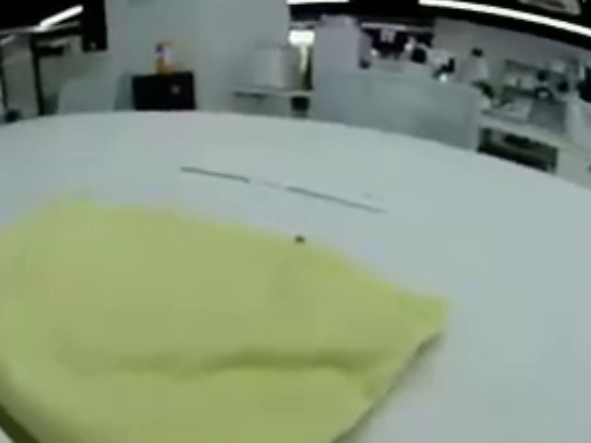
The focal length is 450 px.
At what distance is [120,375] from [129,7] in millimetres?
3535

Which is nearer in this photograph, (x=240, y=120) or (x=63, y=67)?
(x=240, y=120)

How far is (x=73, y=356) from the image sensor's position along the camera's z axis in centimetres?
17.3

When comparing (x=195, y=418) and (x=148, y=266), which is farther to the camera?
(x=148, y=266)

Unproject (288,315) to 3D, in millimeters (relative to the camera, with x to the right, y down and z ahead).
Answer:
(-3, 44, 209)

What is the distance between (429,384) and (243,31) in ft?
10.603

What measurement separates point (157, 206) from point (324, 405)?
32.8cm

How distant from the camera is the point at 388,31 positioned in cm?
491.5

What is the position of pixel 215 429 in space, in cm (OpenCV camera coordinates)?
(-2.6, 6.9, 13.9)

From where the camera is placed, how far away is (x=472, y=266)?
34.0 centimetres

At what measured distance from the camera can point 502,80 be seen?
18.626 ft

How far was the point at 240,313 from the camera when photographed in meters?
0.211

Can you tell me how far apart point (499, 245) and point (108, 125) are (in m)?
1.011

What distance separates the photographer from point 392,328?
208 millimetres

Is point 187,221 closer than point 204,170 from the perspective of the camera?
Yes

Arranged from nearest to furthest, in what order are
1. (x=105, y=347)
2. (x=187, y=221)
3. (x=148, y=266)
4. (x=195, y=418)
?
(x=195, y=418) < (x=105, y=347) < (x=148, y=266) < (x=187, y=221)

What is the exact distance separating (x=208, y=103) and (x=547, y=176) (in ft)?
8.059

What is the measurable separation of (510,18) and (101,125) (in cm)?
624.7

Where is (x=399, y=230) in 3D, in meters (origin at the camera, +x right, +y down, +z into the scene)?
(0.093, 0.005, 0.403)

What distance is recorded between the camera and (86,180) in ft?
1.827

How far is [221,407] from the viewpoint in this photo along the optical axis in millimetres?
150

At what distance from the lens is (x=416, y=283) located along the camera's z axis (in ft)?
0.989

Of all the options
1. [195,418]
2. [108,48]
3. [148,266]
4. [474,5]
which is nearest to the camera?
[195,418]
